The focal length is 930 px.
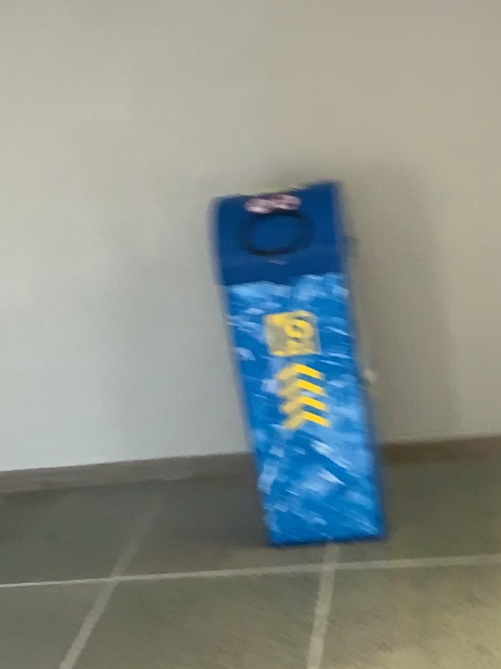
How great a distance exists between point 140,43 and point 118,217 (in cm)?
62

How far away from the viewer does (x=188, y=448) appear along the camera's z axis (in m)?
3.55

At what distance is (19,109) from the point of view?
10.6ft

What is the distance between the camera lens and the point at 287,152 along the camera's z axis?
3115 millimetres

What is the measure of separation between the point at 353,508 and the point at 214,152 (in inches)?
49.9

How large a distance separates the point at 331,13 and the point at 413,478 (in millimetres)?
1581

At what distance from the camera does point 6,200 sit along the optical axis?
3.36 meters

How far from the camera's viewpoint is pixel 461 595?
2.54m

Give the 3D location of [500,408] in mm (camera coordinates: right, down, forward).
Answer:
(871, 256, 3264)

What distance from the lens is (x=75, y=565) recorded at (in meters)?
3.06

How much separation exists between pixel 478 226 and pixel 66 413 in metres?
1.70

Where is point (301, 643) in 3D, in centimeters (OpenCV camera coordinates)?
(13, 79, 247)

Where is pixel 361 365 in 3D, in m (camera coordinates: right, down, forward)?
(0.40, 0.11, 3.31)

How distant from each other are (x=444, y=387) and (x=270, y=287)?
91 centimetres

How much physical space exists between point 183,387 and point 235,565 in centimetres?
80

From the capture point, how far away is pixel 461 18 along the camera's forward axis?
2.86 meters

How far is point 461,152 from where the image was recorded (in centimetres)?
300

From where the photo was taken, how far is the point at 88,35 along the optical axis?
3.11 meters
